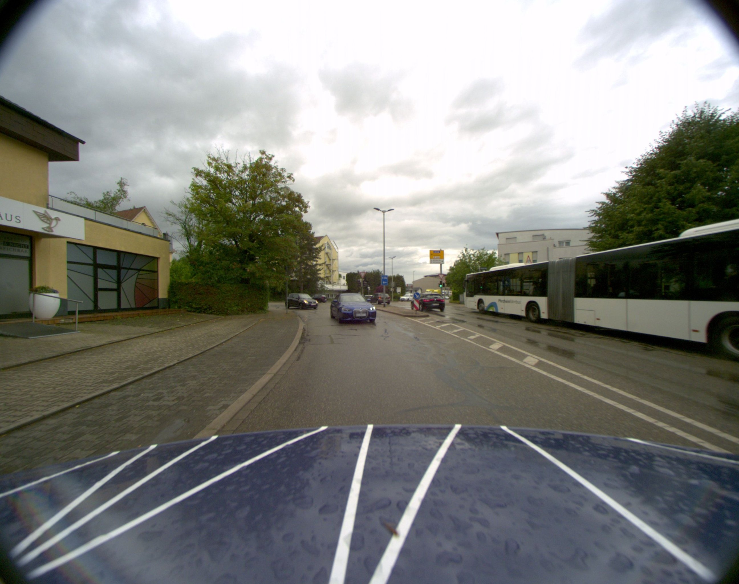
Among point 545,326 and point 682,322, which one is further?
point 545,326

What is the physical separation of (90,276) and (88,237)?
163 centimetres

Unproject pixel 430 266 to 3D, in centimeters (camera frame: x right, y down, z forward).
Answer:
(766, -371, 3372)

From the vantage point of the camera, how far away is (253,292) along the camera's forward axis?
16.0 metres

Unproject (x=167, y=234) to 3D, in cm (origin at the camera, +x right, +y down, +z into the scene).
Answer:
(-1948, -579, 2482)

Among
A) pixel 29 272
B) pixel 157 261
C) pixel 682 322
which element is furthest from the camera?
pixel 157 261

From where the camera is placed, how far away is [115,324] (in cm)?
1025

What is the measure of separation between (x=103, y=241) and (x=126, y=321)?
12.3 feet

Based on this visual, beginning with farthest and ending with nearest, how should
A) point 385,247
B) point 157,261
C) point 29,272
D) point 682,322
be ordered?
point 385,247 → point 157,261 → point 29,272 → point 682,322

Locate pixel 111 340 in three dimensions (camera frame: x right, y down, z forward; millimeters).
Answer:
(-8052, 1395, 8046)

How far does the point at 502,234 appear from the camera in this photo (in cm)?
4669

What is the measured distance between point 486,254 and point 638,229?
66.2 ft

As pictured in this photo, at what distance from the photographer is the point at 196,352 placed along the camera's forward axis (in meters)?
7.02

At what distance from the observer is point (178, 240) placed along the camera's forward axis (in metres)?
21.7

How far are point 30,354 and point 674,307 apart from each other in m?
15.4

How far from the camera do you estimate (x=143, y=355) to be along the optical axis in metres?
6.52

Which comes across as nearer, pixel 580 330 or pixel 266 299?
pixel 580 330

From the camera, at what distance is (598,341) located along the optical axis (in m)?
8.10

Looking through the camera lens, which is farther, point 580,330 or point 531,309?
point 531,309

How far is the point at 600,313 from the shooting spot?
842 cm

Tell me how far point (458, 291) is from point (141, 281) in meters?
32.4

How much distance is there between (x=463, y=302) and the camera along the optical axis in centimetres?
3091

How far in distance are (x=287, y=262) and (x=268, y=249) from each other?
4.57 ft
